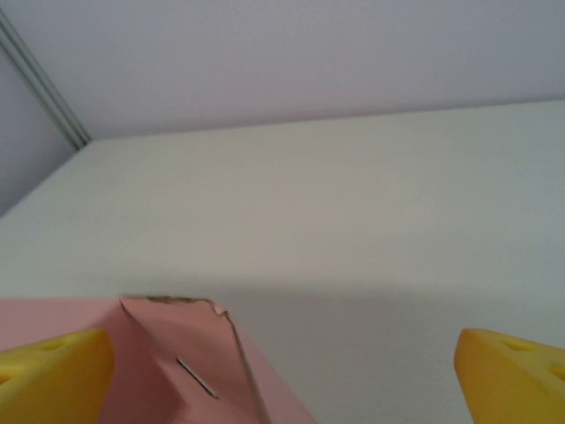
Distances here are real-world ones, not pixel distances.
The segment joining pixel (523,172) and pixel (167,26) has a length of 53 cm.
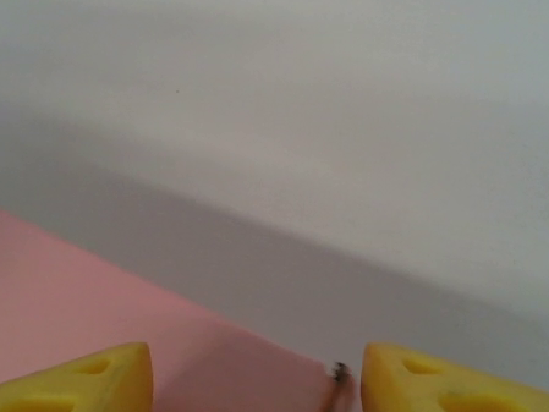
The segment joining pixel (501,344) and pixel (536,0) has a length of 18 cm.
